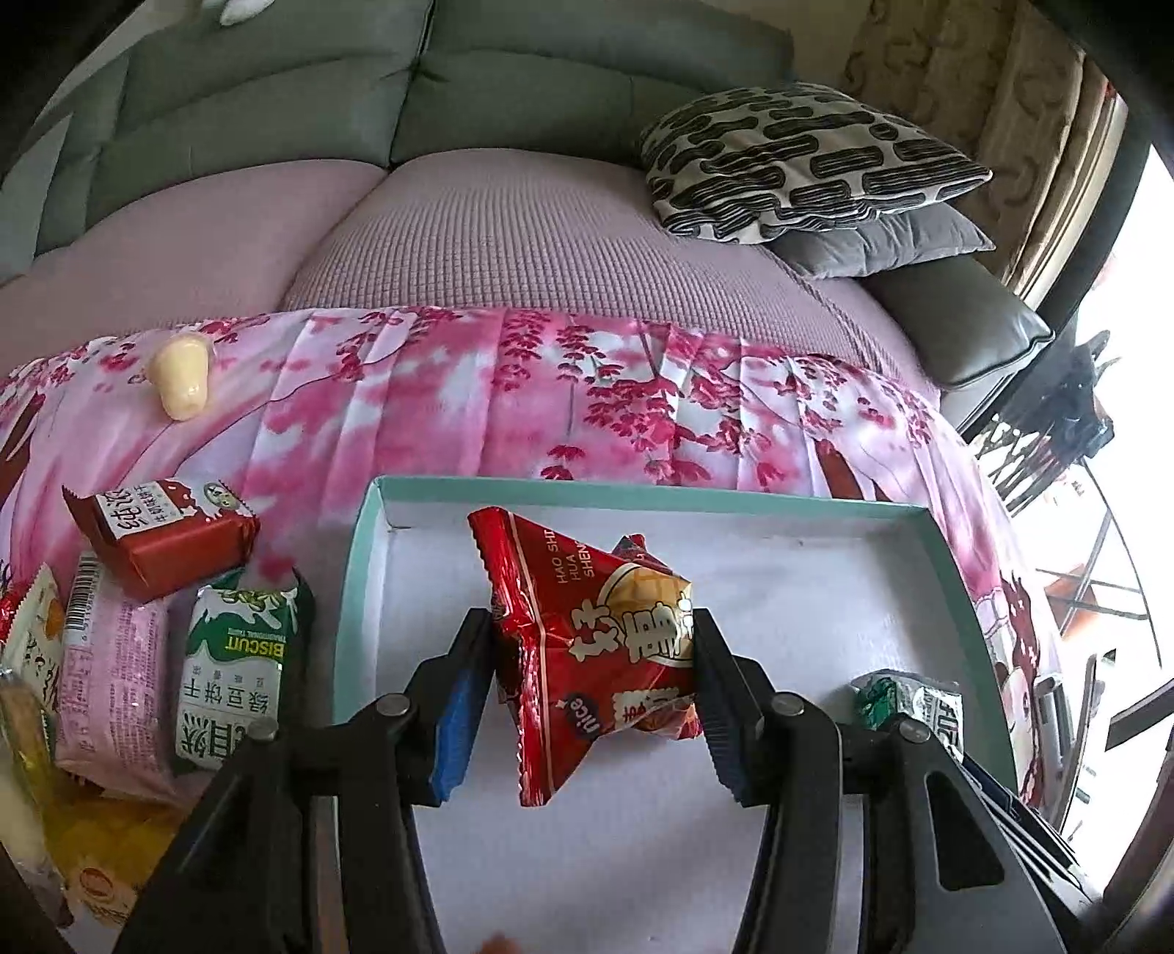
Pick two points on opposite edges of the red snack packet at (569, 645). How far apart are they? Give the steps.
True size ≈ 4.9 cm
Edges: (499, 659), (693, 623)
Size in the image = √((693 - 499)² + (659 - 623)²) = 197 px
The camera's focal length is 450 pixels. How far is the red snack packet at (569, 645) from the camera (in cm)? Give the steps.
Distance = focal length × true size / size in the image = 450 × 4.9 / 197 = 11.2 cm
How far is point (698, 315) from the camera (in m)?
0.333
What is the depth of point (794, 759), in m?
0.059
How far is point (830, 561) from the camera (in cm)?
21.0
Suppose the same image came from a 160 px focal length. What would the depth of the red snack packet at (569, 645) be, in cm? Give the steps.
Distance = focal length × true size / size in the image = 160 × 4.9 / 197 = 4.0 cm
